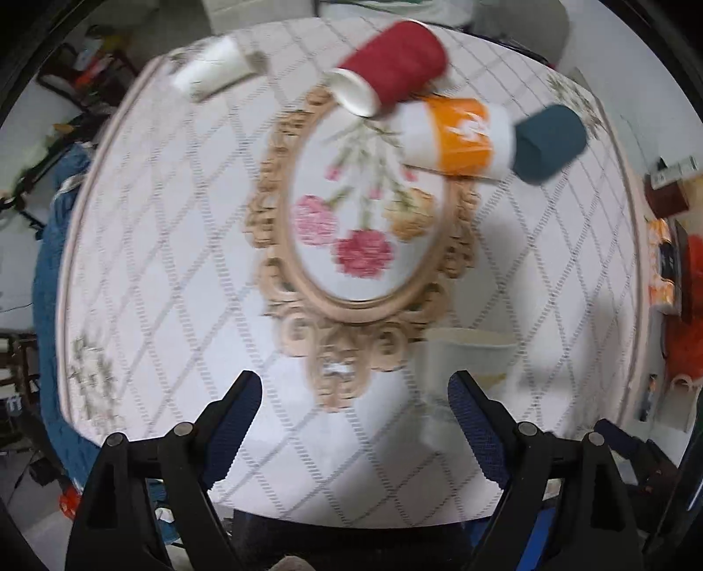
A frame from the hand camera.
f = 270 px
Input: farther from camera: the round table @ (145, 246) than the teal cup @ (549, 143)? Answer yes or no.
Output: yes
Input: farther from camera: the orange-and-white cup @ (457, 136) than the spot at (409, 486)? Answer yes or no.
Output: no
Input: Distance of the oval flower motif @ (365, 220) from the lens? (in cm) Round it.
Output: ~23 cm
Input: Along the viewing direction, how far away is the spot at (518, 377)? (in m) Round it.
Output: ~0.22 m
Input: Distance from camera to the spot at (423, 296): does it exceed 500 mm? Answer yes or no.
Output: no
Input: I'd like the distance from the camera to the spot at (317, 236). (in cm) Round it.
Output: ~23 cm
